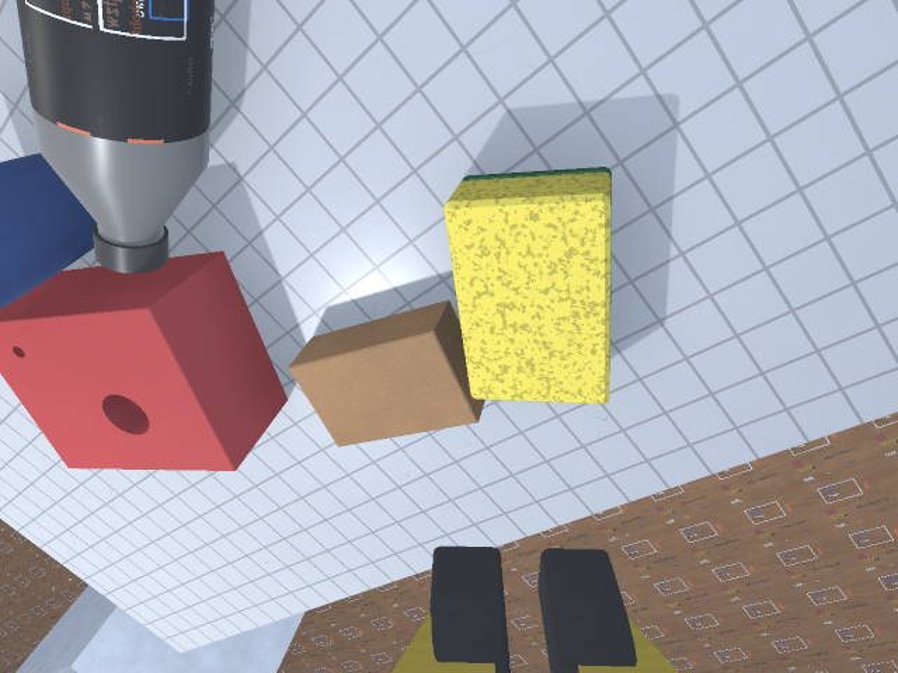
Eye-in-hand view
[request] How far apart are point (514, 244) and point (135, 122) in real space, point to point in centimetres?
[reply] 14 cm
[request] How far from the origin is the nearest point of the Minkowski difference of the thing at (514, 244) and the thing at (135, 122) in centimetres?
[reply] 10 cm
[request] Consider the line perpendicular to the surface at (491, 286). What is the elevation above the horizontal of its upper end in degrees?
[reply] 90°
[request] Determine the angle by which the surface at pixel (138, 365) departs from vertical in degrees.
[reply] 90°
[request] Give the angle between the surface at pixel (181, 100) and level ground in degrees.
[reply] 74°
